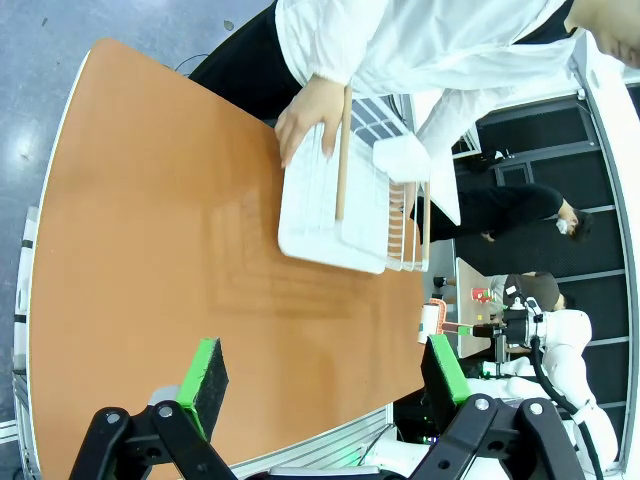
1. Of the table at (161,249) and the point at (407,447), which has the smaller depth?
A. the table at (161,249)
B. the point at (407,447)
A
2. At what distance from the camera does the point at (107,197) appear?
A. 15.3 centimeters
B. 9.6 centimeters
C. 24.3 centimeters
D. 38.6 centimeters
D
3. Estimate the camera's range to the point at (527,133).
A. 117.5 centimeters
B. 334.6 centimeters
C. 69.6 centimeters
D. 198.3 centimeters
B
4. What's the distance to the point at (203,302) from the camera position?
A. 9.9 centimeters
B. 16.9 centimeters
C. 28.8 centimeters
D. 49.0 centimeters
D
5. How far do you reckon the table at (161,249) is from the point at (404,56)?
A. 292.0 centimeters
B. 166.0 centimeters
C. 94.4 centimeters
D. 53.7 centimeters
D
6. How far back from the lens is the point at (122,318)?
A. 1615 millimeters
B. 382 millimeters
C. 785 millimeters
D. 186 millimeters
B
